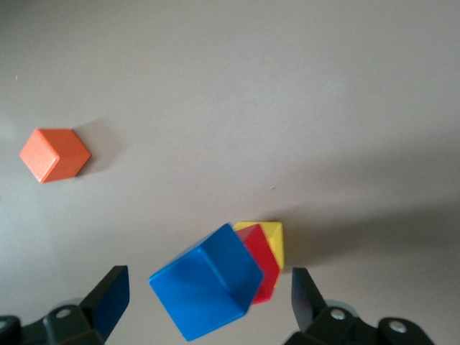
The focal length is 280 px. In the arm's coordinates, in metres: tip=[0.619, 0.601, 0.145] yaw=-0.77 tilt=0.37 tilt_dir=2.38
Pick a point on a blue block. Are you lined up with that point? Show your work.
Blue block: pixel (206, 287)
Spot straight below the gripper: (213, 274)
Gap right in the image ≈ 0.002 m
Gap up in the image ≈ -0.001 m
Image right, in the arm's axes = (cos(yaw), sin(yaw)) = (cos(-0.77), sin(-0.77)) = (0.718, -0.696)
Image up, in the arm's axes = (-sin(yaw), cos(yaw)) = (0.696, 0.718)
Move = gap right · image right + gap up · image up = 0.002 · (0.718, -0.696) + (-0.001) · (0.696, 0.718) = (0.001, -0.002) m
Goal = tip + move = (0.619, 0.601) + (0.001, -0.002) = (0.620, 0.599) m
Distance to move = √(0.001² + (-0.002)²) = 0.002 m
Lined up (within 0.02 m)? 0.002 < 0.02, so yes
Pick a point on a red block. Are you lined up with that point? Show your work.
Red block: pixel (253, 237)
Spot straight below the gripper: (213, 274)
Gap right in the image ≈ 0.006 m
Gap up in the image ≈ 0.003 m
Image right, in the arm's axes = (cos(yaw), sin(yaw)) = (cos(-0.77), sin(-0.77)) = (0.718, -0.696)
Image up, in the arm's axes = (-sin(yaw), cos(yaw)) = (0.696, 0.718)
Move = gap right · image right + gap up · image up = 0.006 · (0.718, -0.696) + 0.003 · (0.696, 0.718) = (0.006, -0.002) m
Goal = tip + move = (0.619, 0.601) + (0.006, -0.002) = (0.625, 0.599) m
Distance to move = √(0.006² + (-0.002)²) = 0.006 m
Lined up (within 0.02 m)? 0.006 < 0.02, so yes
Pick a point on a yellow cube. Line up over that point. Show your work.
Yellow cube: pixel (272, 229)
Spot straight below the gripper: (213, 274)
Gap right in the image ≈ 0.008 m
Gap up in the image ≈ -0.009 m (measured parallel to the ground, though from here the point appears above the landing spot)
Image right, in the arm's axes = (cos(yaw), sin(yaw)) = (cos(-0.77), sin(-0.77)) = (0.718, -0.696)
Image up, in the arm's axes = (-sin(yaw), cos(yaw)) = (0.696, 0.718)
Move = gap right · image right + gap up · image up = 0.008 · (0.718, -0.696) + (-0.009) · (0.696, 0.718) = (-0.001, -0.012) m
Goal = tip + move = (0.619, 0.601) + (-0.001, -0.012) = (0.618, 0.589) m
Distance to move = √((-0.001)² + (-0.012)²) = 0.012 m
Lined up to begin with (within 0.02 m)? 0.012 < 0.02, so yes
